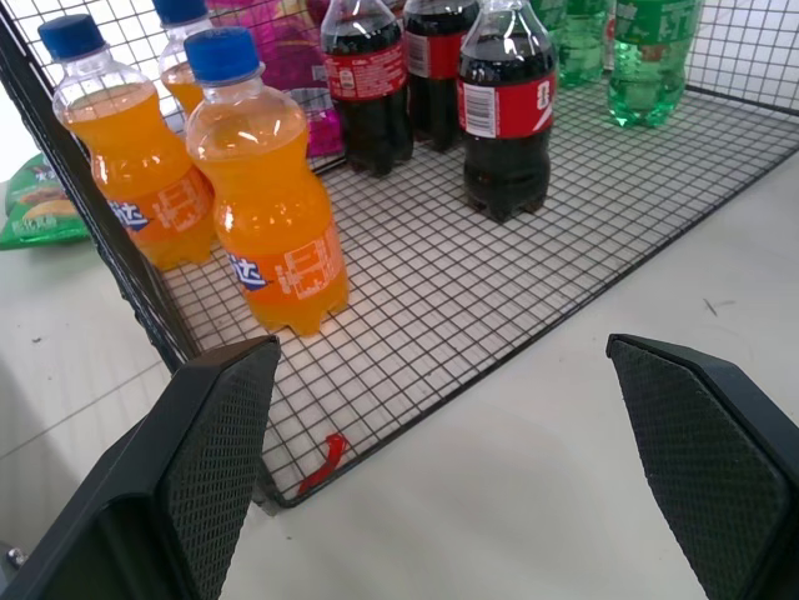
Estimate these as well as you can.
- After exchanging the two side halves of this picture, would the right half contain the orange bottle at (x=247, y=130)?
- yes
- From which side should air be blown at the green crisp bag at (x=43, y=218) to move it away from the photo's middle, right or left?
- right
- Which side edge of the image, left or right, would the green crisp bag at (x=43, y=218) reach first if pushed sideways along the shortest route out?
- left
